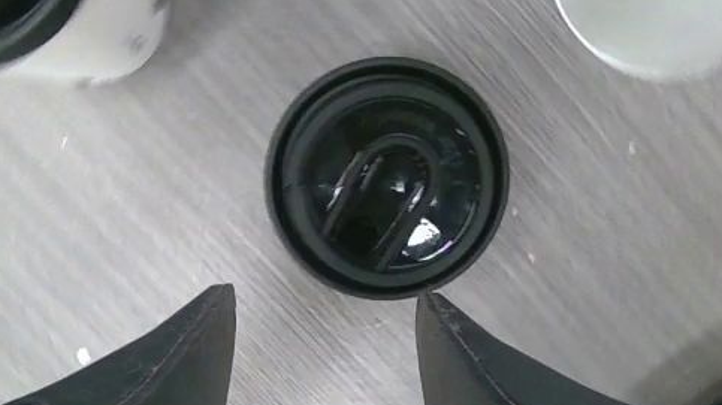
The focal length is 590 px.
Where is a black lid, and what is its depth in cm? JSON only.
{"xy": [387, 169], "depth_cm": 20.3}
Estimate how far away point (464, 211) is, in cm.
20.6
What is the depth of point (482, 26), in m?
0.249
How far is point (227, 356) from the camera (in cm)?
14.1
